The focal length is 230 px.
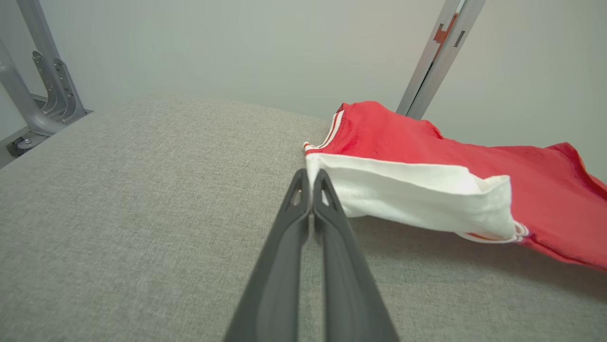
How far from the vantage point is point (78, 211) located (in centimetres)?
16.9

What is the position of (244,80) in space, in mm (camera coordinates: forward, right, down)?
(624, -157, -222)

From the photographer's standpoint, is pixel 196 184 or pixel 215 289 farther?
pixel 196 184

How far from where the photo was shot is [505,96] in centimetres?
56.5

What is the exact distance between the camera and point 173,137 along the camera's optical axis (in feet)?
0.827

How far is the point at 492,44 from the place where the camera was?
1.647ft

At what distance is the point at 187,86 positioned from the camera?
2.139 feet

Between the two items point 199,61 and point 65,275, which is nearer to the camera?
point 65,275

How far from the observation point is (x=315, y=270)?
159mm

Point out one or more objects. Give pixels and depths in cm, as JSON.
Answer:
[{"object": "metal post", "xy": [444, 54], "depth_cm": 52.9}]

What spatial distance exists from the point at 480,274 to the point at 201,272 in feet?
0.681

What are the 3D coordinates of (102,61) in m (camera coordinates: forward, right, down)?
(0.632, -0.567, -0.287)

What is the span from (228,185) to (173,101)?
0.195 m

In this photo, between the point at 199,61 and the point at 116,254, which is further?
the point at 199,61

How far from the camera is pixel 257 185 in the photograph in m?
0.212

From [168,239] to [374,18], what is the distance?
56.1 centimetres

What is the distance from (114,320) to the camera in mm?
123

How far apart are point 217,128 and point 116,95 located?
2.128 feet
